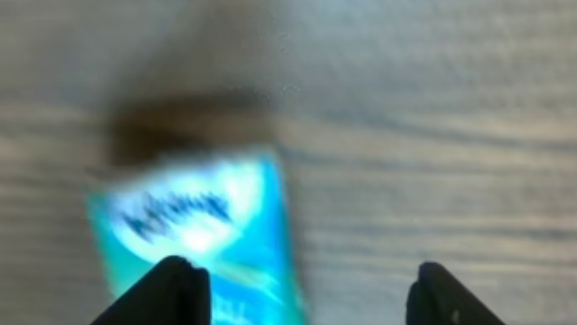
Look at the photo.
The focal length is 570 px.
The mint green plastic pack located at (200, 211) — how far ahead of the fingertips along the approach axis, in centimeters? A rough figure will do. Format: JSON
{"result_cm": 6}
Could you tell me how far to the left or right the mint green plastic pack located at (200, 211) is from the fingers, in centimeters? A rough figure will do. Format: JSON Use signs: + is right.
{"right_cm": -3}
